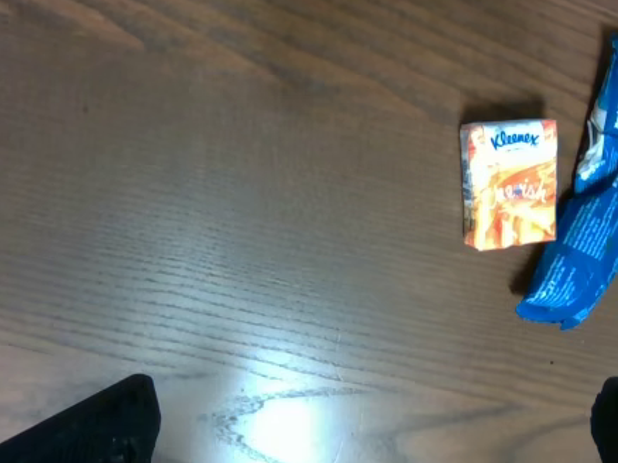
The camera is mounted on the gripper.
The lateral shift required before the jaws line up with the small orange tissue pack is 78 millimetres to the right.
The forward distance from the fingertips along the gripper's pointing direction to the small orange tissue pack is 187 millimetres.
